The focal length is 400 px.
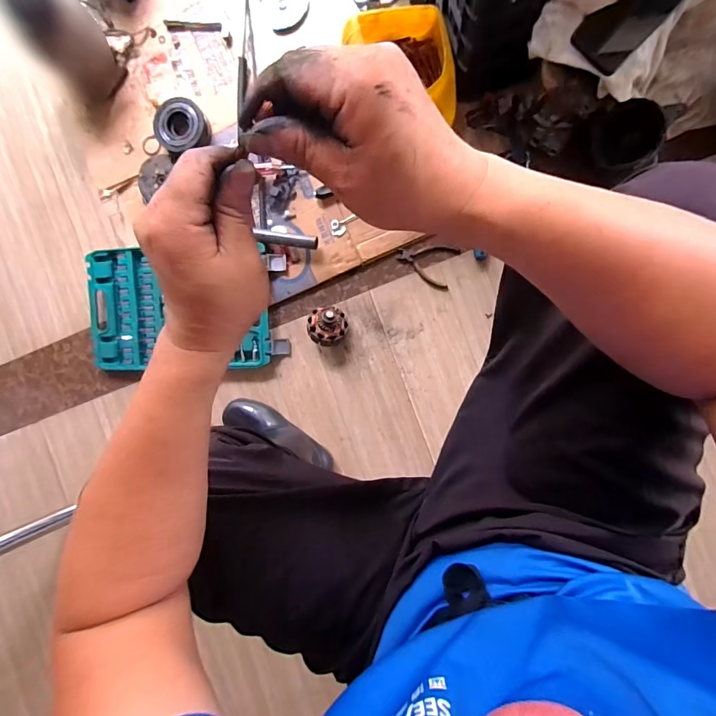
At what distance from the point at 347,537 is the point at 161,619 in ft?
0.676

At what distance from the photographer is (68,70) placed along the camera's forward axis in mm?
818

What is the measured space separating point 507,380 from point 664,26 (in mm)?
567

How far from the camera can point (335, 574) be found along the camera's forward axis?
1.381ft

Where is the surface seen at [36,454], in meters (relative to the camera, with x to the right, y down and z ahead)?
(-0.707, 0.213, 0.887)

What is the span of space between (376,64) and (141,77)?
0.957m

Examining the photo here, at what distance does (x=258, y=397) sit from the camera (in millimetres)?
841

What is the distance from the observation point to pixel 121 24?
863 millimetres

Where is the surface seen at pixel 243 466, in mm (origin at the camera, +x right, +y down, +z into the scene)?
(-123, 116, 432)

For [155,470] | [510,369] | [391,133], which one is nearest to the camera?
[391,133]

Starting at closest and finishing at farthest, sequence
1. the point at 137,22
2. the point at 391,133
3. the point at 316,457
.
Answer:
the point at 391,133 < the point at 316,457 < the point at 137,22

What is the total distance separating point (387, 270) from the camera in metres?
0.801

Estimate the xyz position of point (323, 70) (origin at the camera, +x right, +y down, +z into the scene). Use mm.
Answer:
(-15, -130, 182)

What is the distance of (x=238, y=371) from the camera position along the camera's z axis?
0.850 meters

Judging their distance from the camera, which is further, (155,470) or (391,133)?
(155,470)

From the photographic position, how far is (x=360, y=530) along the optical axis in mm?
458

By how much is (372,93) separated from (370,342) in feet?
2.094

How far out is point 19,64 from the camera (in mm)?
919

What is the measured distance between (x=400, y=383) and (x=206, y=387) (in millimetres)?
571

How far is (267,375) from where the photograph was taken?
84.0 cm

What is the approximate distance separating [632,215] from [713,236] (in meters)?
0.045

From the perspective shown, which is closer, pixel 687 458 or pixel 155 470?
pixel 155 470

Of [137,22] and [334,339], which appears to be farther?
[137,22]
